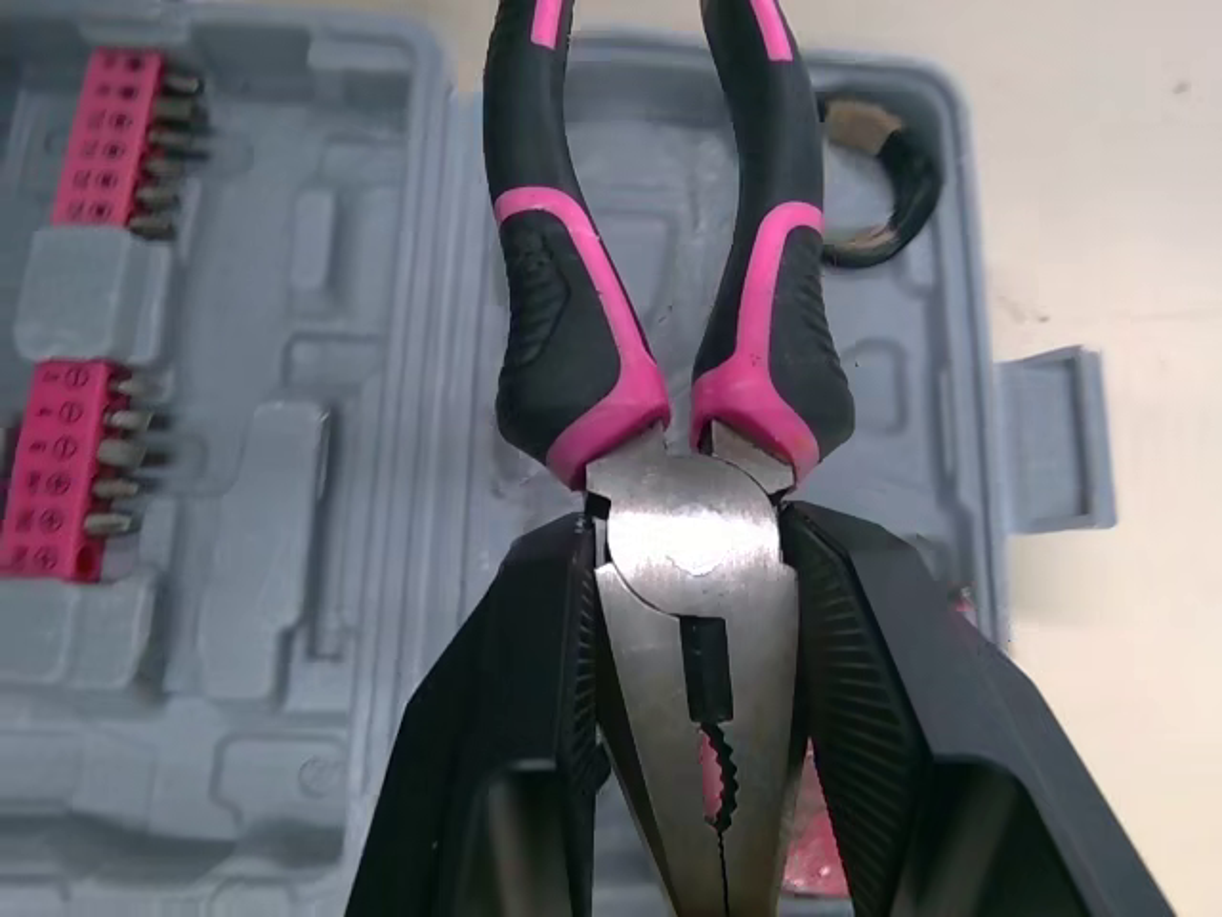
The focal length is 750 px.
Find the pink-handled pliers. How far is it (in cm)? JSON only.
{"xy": [697, 591], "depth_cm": 8.4}
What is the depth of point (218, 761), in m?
0.15
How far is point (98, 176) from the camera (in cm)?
16.9
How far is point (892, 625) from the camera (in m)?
0.06
